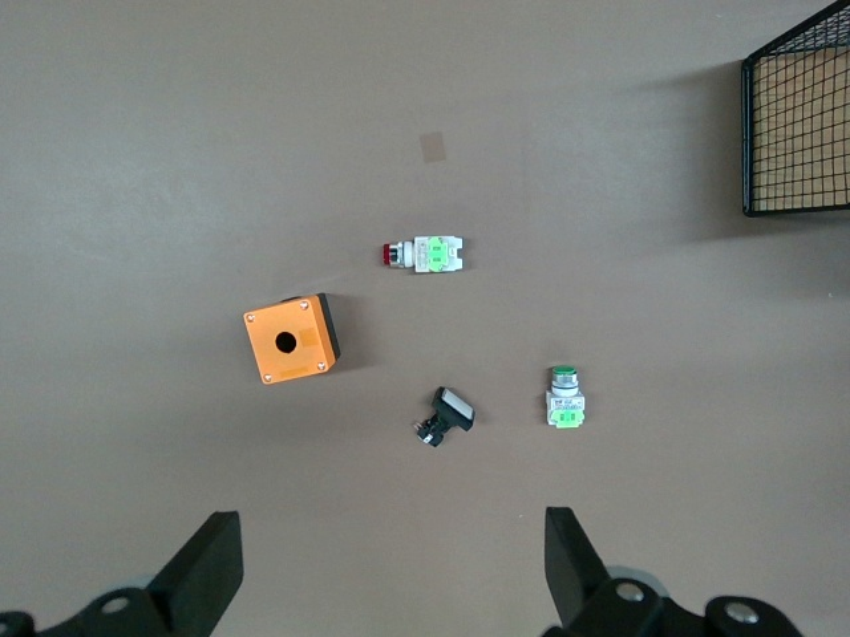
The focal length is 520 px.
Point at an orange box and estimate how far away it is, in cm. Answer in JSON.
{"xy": [290, 332], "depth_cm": 51.4}
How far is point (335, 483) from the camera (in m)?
0.610
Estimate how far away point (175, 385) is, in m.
0.596
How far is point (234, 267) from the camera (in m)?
0.569
